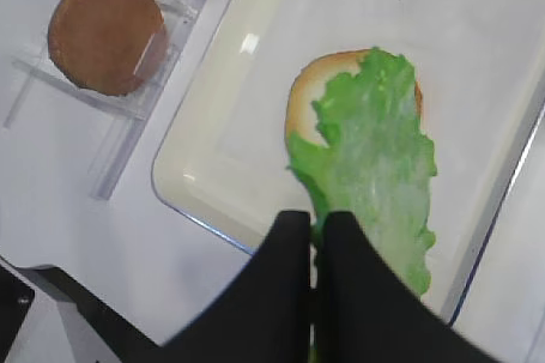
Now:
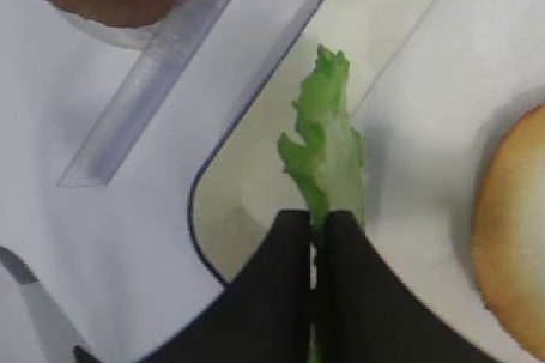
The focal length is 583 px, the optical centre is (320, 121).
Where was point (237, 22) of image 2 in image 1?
[172, 89]
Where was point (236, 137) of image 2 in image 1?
[170, 133]
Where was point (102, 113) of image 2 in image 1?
[103, 161]
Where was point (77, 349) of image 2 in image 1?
[97, 362]
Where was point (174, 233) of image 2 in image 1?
[147, 210]
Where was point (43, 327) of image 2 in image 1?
[73, 333]
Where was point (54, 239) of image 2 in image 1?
[78, 244]
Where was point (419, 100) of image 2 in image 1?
[258, 93]
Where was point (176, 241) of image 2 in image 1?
[148, 215]
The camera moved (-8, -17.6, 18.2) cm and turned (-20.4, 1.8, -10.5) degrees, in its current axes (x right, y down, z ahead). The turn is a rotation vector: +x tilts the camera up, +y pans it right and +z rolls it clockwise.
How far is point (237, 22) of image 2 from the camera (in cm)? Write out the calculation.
Same point in image 1: (172, 89)
Lens distortion: small
Corrected for the turn = (172, 89) rotated by (20.4, -1.8, 10.5) degrees = (166, -166)
Parallax in y = -166 - 22 = -188 px
Pixels from centre = -166 - 121 = -287 px
Depth = (focal length × move down - pixels from centre × move ahead) / parallax = (583 × (-17.6) - (-287) × 18.2) / (-188) = (-10260.8 - (-5223.4)) / (-188) = -5037.4 / (-188) = 26.8 cm
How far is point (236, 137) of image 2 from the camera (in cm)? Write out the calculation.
Same point in image 1: (170, 133)
Lens distortion: small
Corrected for the turn = (170, 133) rotated by (20.4, -1.8, 10.5) degrees = (160, -115)
Parallax in y = -115 - 137 = -252 px
Pixels from centre = -115 - 121 = -236 px
Depth = (focal length × move down - pixels from centre × move ahead) / parallax = (583 × (-17.6) - (-236) × 18.2) / (-252) = (-10260.8 - (-4295.2)) / (-252) = -5965.6 / (-252) = 23.7 cm
